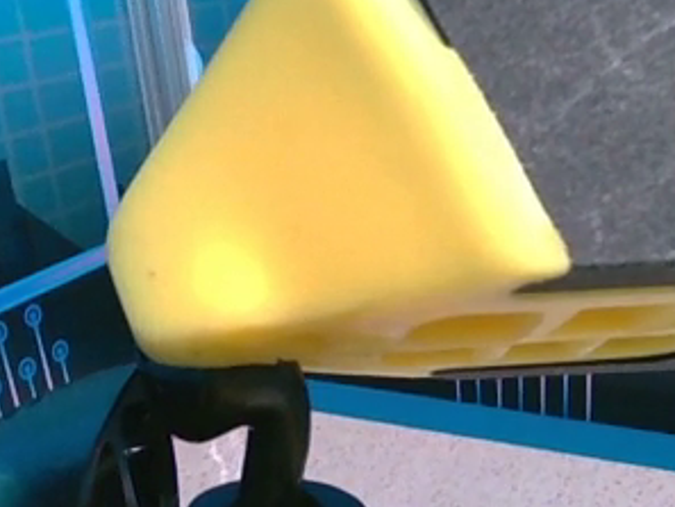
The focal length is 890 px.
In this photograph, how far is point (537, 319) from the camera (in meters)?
0.069

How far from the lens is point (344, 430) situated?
72.4cm

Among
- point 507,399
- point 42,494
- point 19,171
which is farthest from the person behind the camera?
point 507,399

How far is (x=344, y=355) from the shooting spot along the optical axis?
77mm

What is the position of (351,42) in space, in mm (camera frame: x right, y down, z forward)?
(1, -15, 65)

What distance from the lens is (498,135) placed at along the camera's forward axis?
61 millimetres

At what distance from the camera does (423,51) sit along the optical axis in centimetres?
6.3

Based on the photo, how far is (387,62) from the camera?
0.063 meters

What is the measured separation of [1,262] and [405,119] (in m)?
0.660

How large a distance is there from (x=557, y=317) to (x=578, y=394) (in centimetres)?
67.8

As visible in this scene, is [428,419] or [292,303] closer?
[292,303]

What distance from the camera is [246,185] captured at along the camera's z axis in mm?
70

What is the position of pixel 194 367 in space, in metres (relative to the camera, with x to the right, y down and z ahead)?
(-0.013, 0.010, 0.078)

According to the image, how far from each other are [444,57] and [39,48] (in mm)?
691

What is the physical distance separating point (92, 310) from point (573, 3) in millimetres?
730

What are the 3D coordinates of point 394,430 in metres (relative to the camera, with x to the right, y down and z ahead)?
(0.046, 0.144, 0.716)

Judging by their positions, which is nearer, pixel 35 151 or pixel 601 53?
pixel 601 53

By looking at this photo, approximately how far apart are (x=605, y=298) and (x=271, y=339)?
2.5 centimetres

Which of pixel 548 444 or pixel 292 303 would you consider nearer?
pixel 292 303

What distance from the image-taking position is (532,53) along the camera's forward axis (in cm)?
6.3

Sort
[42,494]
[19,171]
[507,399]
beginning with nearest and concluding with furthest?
[42,494] → [19,171] → [507,399]

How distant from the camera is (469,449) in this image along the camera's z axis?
26.69 inches
